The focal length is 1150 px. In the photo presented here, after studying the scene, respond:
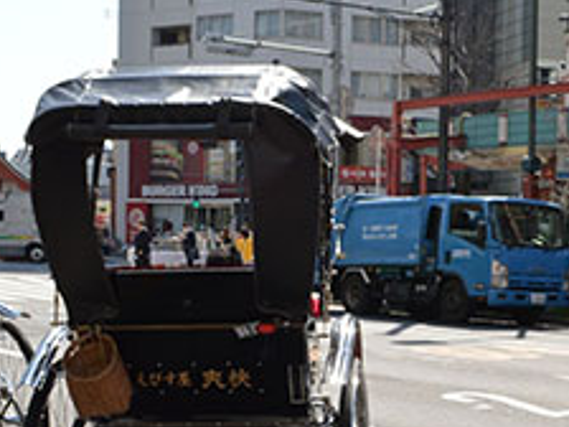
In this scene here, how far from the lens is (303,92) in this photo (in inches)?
201

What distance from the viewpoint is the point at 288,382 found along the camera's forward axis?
5240 mm

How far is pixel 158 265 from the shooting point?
248 inches

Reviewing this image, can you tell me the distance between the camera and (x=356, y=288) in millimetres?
25539

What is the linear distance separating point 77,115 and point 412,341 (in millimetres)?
14154

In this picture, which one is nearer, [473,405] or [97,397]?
[97,397]

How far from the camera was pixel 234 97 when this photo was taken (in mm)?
4766

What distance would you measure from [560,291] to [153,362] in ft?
60.6

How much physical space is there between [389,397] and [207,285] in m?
6.37

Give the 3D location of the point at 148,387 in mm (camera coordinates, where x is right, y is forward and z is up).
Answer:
(-627, 5395, -812)

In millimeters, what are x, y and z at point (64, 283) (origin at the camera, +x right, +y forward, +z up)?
(-964, 5211, -315)

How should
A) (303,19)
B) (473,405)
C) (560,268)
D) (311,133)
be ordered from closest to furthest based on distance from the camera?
(311,133)
(473,405)
(560,268)
(303,19)

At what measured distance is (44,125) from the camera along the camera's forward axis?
482cm

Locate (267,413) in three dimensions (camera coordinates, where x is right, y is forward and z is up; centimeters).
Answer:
(-8, 533, -93)

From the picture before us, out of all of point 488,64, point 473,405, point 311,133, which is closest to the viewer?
point 311,133

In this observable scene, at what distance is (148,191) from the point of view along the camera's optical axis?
205 feet

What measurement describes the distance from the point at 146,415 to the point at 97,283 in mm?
654

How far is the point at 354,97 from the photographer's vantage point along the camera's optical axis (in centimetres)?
6867

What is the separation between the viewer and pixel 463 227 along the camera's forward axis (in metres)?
23.5

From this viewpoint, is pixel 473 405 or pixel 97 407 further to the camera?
pixel 473 405

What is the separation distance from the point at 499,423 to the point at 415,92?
201 feet

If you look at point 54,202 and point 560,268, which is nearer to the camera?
point 54,202

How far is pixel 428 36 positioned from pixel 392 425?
146 ft
